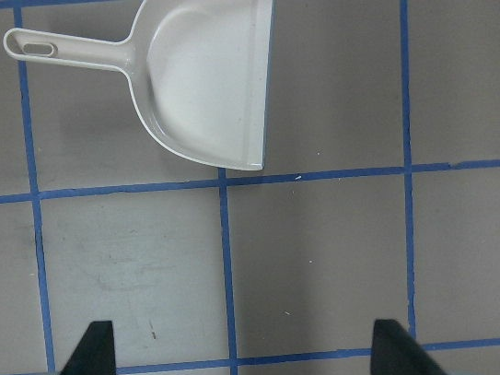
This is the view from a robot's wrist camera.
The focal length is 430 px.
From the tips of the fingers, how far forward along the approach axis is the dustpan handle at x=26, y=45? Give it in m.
0.32

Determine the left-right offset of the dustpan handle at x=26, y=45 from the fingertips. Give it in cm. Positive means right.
-21

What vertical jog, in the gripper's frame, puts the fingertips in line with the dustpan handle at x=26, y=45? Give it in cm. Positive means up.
16

